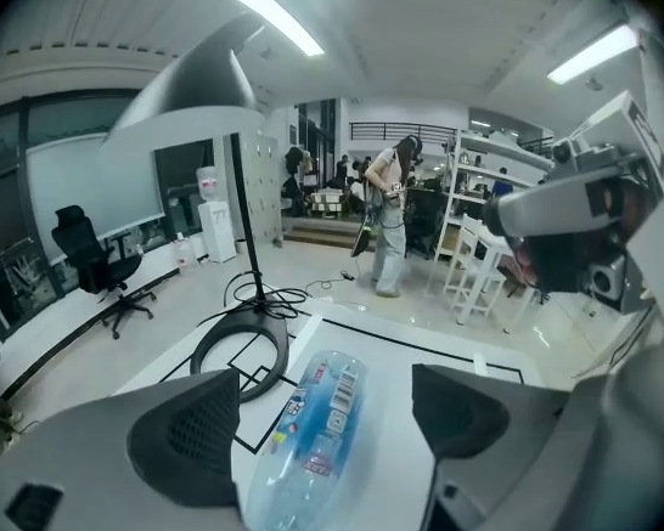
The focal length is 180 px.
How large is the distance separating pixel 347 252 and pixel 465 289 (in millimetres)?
1688

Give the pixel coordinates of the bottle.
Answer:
(316, 427)

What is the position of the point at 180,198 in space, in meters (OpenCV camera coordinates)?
(-2.160, -1.018, 2.139)

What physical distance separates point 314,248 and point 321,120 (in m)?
5.03

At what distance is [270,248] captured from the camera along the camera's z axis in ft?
9.66

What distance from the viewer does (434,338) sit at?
293 millimetres

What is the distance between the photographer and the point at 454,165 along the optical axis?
209.9 cm

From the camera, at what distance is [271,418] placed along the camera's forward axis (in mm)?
171

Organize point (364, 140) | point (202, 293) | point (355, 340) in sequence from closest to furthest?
point (355, 340) → point (202, 293) → point (364, 140)

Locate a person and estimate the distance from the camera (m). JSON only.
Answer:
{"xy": [390, 215], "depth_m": 1.575}

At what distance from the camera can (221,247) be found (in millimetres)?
2304

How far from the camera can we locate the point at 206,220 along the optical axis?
2124mm

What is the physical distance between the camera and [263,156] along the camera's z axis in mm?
2650

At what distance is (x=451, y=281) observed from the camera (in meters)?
2.08

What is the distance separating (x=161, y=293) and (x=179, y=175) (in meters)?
1.69

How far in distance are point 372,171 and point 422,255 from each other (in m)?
1.91

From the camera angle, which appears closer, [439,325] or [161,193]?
[439,325]

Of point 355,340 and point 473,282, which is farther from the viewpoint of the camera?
point 473,282

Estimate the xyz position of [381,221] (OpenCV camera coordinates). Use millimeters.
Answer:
(445, -399, 1642)
